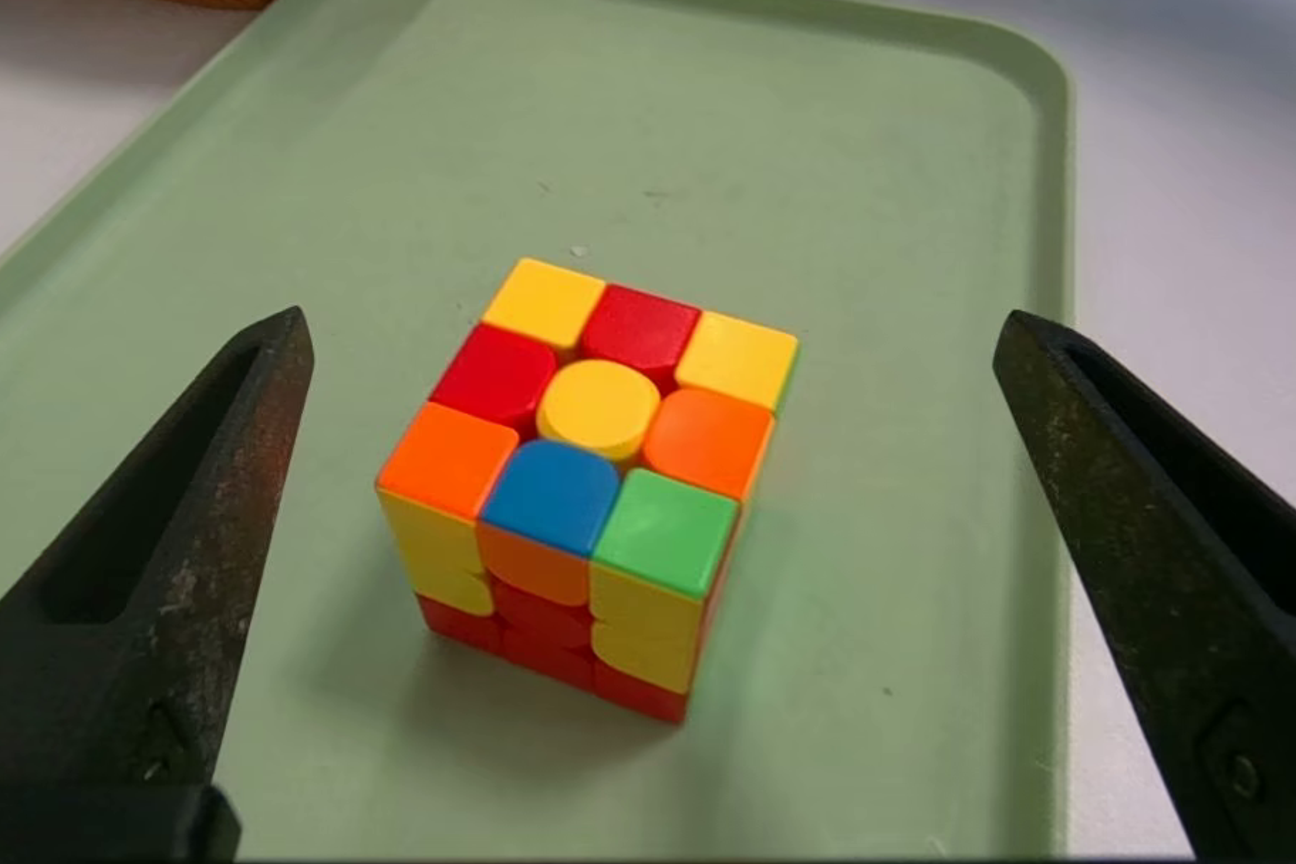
<question>For the tray at column 382, row 142 to reach the multicoloured puzzle cube at column 589, row 483, which vertical direction in the image does it need to move?</question>
<answer>Down.</answer>
<question>Is the multicoloured puzzle cube at column 589, row 483 narrow enough relative to a 7 centimetres gripper opening? Answer yes or no.</question>
<answer>Yes.</answer>
<question>Which way, right or left, should the tray at column 382, row 142 be shifted to be centred horizontally in the image?</question>
<answer>Right.</answer>
<question>Across the image, toward the tray at column 382, row 142, which way does the multicoloured puzzle cube at column 589, row 483 need to go? Left or right?</question>
<answer>Left.</answer>
<question>Answer farther or closer: relative to the camera, which way must the multicoloured puzzle cube at column 589, row 483 move to reach the tray at column 382, row 142?</question>
<answer>Farther.</answer>
